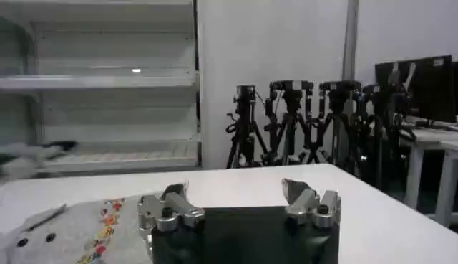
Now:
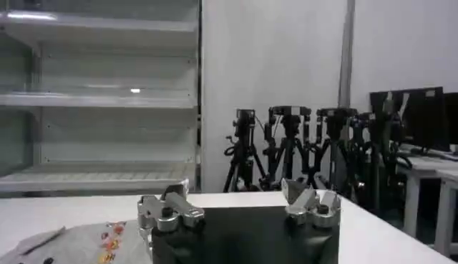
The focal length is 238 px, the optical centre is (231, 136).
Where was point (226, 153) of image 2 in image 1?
[228, 130]
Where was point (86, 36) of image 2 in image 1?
[79, 14]
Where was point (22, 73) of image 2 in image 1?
[17, 56]
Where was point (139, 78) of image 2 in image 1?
[138, 57]
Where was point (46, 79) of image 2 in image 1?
[42, 61]
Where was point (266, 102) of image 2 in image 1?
[268, 77]
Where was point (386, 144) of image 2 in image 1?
[391, 117]
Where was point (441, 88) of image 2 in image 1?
[450, 57]
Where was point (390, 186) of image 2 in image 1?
[393, 159]
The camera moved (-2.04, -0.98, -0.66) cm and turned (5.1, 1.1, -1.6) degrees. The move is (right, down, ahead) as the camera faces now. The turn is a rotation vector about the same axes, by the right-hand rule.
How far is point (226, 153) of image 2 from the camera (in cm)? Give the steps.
In image 1: (228, 130)
Lens distortion: small
Corrected for the turn = (228, 130) rotated by (-5.1, -1.1, 1.6) degrees = (223, 151)
Shift in x = 223 - 226 = -3 px, too small to triangulate
Depth by eye ≈ 140.8 cm
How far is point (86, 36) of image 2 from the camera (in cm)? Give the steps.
In image 1: (79, 14)
Lens distortion: small
Corrected for the turn = (79, 14) rotated by (-5.1, -1.1, 1.6) degrees = (82, 34)
Shift in x = 82 - 86 = -4 px, too small to triangulate
Depth by eye ≈ 119.5 cm
